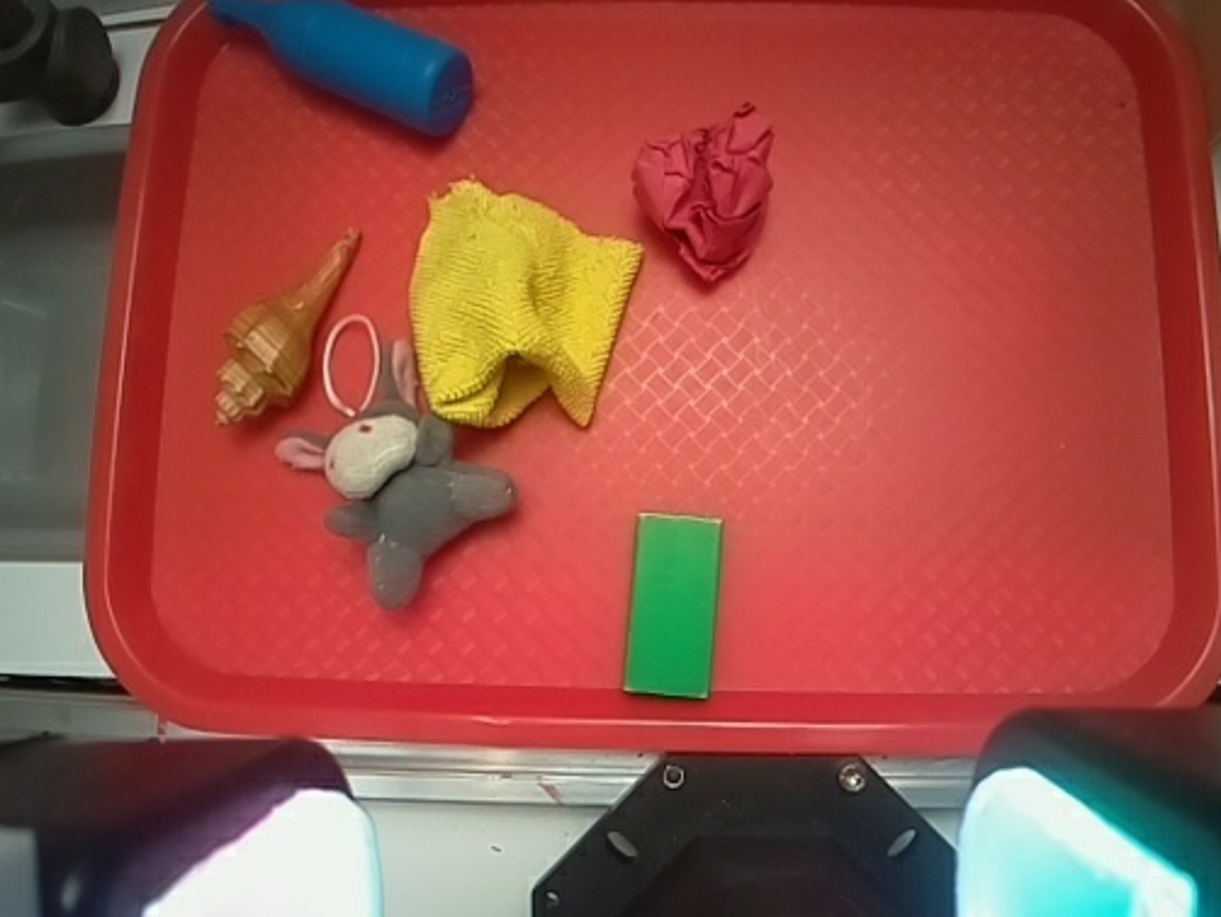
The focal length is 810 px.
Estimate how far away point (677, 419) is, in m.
0.29
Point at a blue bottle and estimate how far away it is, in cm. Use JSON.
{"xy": [349, 59], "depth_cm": 29.1}
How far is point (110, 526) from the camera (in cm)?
28.7
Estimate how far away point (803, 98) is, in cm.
30.7
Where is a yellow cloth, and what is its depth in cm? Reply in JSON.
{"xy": [514, 305], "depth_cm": 25.6}
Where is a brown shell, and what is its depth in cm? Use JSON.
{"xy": [278, 341], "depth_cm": 28.0}
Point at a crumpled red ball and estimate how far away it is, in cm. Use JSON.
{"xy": [709, 188], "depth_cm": 27.0}
